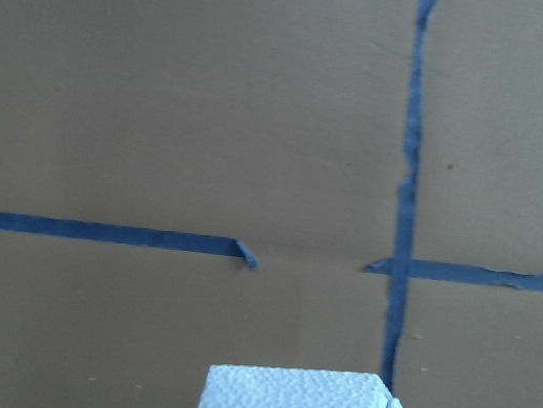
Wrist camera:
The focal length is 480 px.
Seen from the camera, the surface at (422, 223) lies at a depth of 27.1 centimetres.
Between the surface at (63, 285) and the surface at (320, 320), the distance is 14.5 centimetres.
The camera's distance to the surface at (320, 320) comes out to 26.8 centimetres.
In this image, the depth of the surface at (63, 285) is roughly 26.3 centimetres.
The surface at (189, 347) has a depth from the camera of 26.5 centimetres.
